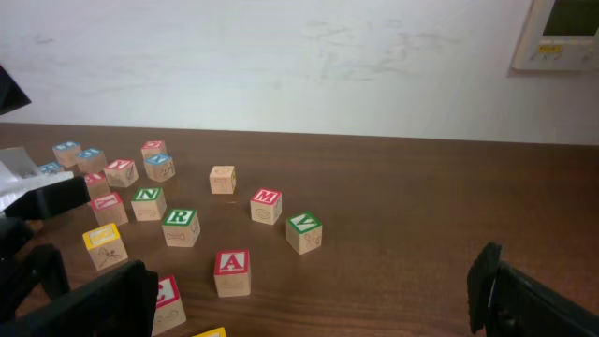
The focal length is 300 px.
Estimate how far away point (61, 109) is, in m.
0.646
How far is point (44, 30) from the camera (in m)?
0.568
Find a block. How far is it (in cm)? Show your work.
Location: (231, 268)
Endpoints: (232, 250), (232, 296)
Size in pixels = 296 - 250 = 46 px
Real size ~ 4.2 cm
Distance = focal length * real size / size in pixels = 300 * 4.2 / 46 = 27.4 cm
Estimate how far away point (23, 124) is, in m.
0.659
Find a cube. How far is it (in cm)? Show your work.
Location: (304, 226)
Endpoints: (297, 215), (311, 249)
Size in pixels = sqrt((311 - 297)**2 + (249 - 215)**2) = 37 px
Real size ~ 4.0 cm
Distance = focal length * real size / size in pixels = 300 * 4.0 / 37 = 32.4 cm
